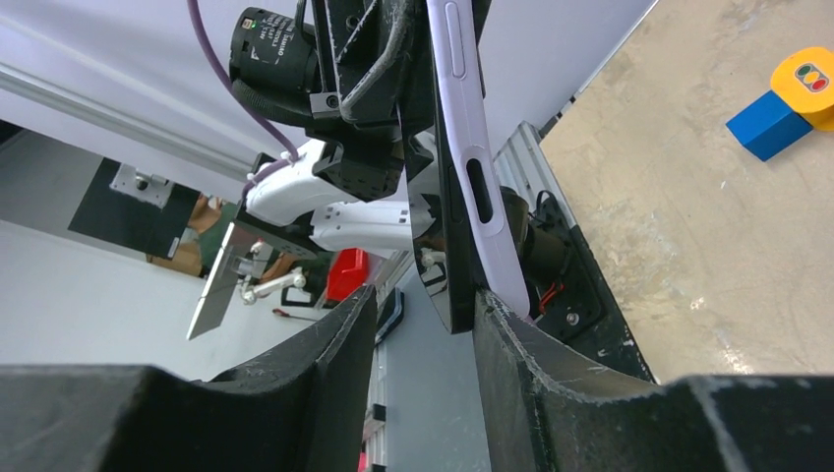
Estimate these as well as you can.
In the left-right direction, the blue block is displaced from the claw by 0.269 m to the right.
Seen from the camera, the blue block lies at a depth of 0.330 m.
